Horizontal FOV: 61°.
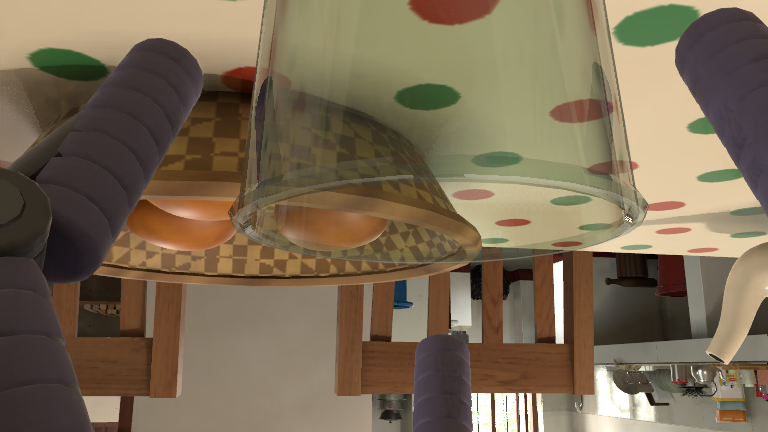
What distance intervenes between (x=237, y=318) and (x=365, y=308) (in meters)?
0.434

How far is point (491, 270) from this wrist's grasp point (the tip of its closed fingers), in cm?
91.3

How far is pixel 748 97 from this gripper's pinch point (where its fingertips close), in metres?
0.059

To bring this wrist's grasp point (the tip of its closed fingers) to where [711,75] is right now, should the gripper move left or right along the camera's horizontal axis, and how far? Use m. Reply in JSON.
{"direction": "right", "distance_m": 0.038}

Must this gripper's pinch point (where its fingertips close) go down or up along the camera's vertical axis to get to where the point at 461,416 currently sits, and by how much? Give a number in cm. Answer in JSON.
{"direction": "down", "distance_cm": 5.1}

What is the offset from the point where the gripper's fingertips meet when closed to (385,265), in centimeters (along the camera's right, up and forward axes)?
(-0.9, -4.3, 35.3)

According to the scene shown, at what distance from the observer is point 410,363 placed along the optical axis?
0.972 metres

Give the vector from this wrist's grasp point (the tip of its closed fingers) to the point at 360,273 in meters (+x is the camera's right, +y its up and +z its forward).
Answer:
(-0.028, -0.050, 0.368)

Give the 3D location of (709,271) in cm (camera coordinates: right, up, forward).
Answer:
(164.8, -28.1, 327.0)

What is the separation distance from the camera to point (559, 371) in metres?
1.011

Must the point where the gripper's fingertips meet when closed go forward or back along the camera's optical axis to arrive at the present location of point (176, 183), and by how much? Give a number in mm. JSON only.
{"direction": "forward", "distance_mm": 118}

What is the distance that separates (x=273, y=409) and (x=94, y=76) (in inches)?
77.38

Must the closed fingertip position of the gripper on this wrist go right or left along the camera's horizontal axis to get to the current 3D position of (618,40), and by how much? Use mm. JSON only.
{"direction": "right", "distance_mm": 80}

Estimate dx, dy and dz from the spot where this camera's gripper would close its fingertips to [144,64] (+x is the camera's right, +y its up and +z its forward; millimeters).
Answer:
(-49, 19, -24)

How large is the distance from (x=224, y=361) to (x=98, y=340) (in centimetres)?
128.8

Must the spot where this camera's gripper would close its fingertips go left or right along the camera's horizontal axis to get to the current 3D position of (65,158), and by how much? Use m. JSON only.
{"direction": "left", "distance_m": 0.052}

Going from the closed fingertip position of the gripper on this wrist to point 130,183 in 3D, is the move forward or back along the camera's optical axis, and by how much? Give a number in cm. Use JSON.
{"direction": "back", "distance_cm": 3.9}

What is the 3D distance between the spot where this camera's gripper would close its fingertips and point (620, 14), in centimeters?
14.0

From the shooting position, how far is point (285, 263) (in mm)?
513

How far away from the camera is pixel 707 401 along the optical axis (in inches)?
159.89
